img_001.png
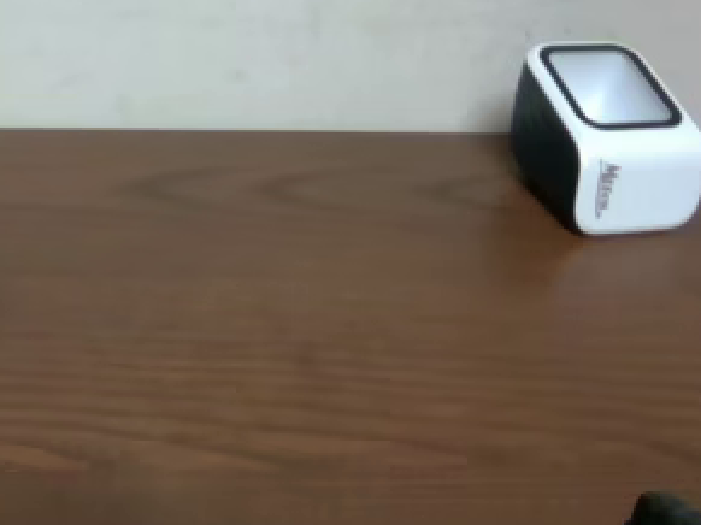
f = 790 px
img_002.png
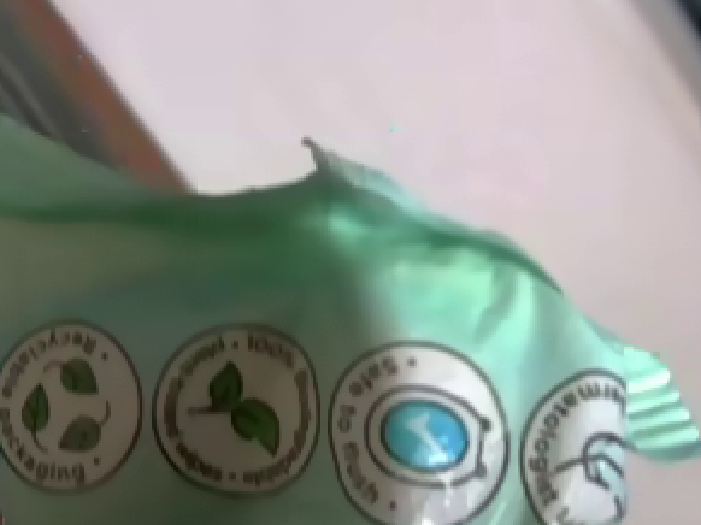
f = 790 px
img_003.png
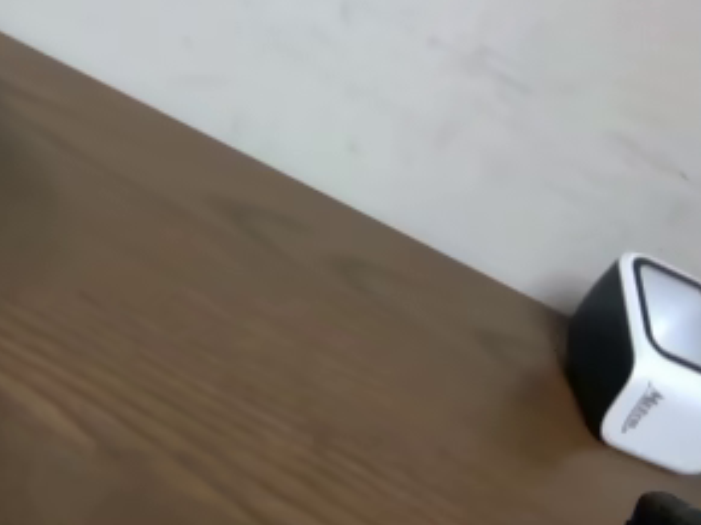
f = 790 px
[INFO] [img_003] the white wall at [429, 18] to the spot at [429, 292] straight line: 192 mm
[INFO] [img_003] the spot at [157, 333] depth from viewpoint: 382 mm
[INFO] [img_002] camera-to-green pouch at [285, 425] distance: 67 mm
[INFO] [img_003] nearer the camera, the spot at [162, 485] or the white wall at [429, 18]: the spot at [162, 485]
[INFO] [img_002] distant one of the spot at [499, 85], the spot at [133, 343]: the spot at [499, 85]
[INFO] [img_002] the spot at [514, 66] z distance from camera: 518 mm
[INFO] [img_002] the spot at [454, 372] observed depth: 67 mm
